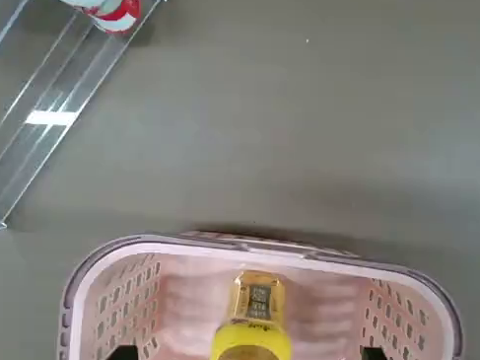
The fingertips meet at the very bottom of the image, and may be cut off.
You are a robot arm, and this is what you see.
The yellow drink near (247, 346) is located 124 mm from the end effector's fingertips.
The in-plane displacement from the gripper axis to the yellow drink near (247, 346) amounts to 12 mm to the left and 49 mm down.
